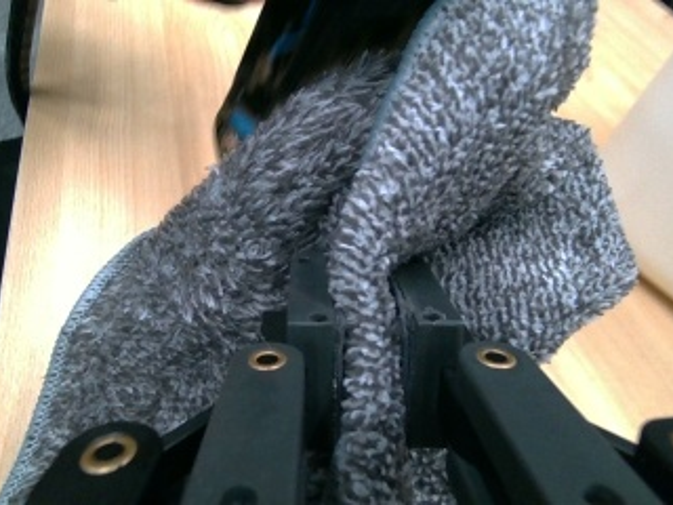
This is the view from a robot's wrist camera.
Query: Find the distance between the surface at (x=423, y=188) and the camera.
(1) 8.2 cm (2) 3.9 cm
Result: 1
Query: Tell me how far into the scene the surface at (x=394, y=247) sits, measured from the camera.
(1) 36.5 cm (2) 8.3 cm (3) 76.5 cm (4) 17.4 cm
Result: 2
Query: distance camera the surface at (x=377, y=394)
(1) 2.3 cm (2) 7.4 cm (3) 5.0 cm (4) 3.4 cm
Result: 2
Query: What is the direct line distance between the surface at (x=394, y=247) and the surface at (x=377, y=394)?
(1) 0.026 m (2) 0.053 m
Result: 1
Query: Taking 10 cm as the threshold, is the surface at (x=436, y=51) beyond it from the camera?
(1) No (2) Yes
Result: 1
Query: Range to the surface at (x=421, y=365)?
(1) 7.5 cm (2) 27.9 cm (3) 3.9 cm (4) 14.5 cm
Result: 1
